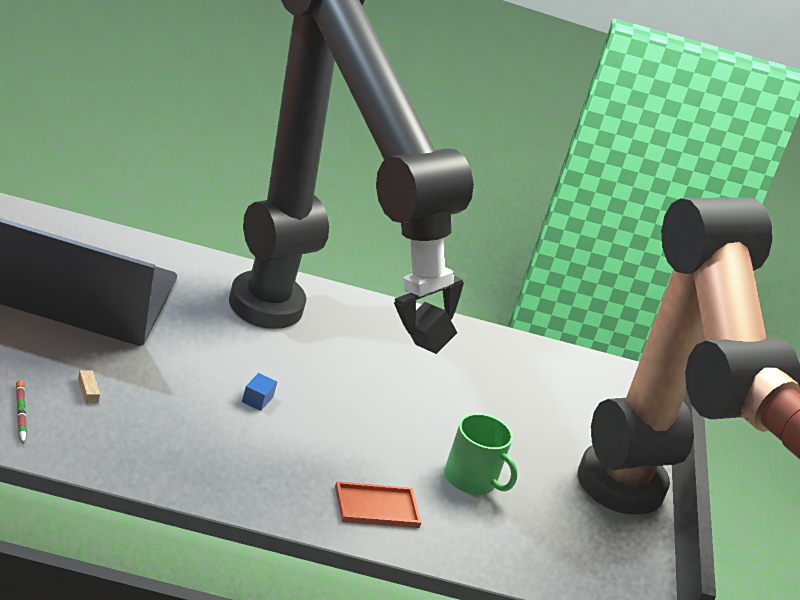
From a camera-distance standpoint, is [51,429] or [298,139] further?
[298,139]

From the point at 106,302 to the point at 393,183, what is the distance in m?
0.512

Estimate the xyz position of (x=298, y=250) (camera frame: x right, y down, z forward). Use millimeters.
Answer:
(-160, -78, 3039)

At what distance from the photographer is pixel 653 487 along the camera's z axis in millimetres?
2942

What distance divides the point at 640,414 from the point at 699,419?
17.7cm

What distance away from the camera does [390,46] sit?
18.623 ft

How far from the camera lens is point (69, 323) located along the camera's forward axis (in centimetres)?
296.8

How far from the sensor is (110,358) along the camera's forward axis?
115.28 inches

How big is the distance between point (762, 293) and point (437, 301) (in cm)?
95.0

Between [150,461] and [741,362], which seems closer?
[741,362]

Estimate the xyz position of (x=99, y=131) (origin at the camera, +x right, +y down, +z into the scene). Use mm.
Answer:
(-757, -424, 4868)

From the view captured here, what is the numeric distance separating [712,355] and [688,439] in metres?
0.334

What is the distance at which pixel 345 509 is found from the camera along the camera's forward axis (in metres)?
2.769

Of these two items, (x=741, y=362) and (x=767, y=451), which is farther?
(x=767, y=451)

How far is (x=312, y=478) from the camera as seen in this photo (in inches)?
110.74

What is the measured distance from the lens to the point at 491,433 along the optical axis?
290.7 centimetres

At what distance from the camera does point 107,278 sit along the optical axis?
2.859m
